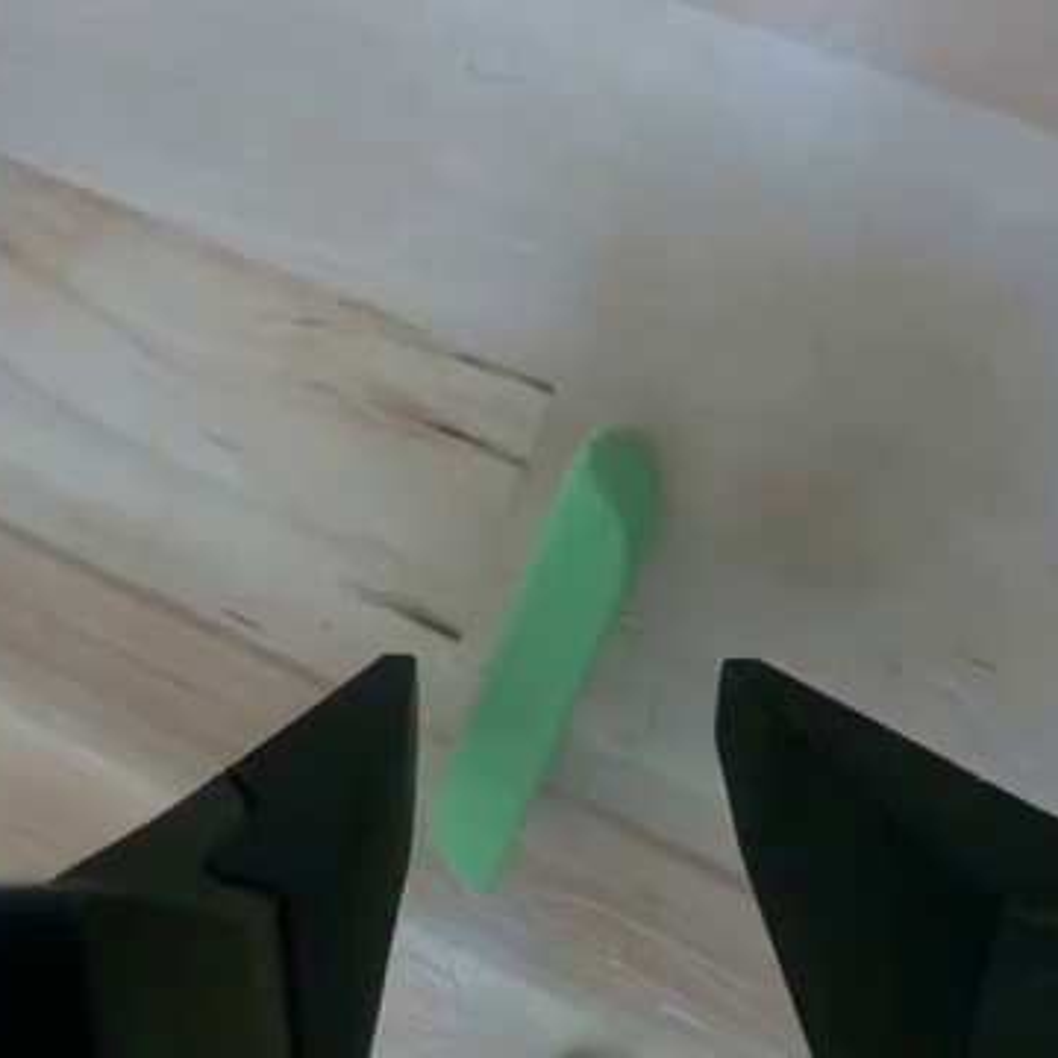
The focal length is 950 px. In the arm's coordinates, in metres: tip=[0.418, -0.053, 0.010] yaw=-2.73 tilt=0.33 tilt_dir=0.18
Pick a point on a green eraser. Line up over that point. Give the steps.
Green eraser: pixel (606, 509)
Going straight down, the gripper lands at: (597, 646)
Error right in the image ~ 0.002 m
Error up in the image ~ 0.019 m
Image right, in the arm's axes = (cos(yaw), sin(yaw)) = (cos(-2.73), sin(-2.73)) = (-0.916, -0.400)
Image up, in the arm's axes = (-sin(yaw), cos(yaw)) = (0.400, -0.916)
Move = error right * image right + error up * image up = 0.002 * (-0.916, -0.400) + 0.019 * (0.400, -0.916) = (0.006, -0.018) m
Target = tip + move = (0.418, -0.053) + (0.006, -0.018) = (0.424, -0.071) m
Distance to move = sqrt(0.006**2 + (-0.018)**2) = 0.019 m
Lined up before moving (within 0.02 m)? 0.019 < 0.02, so yes
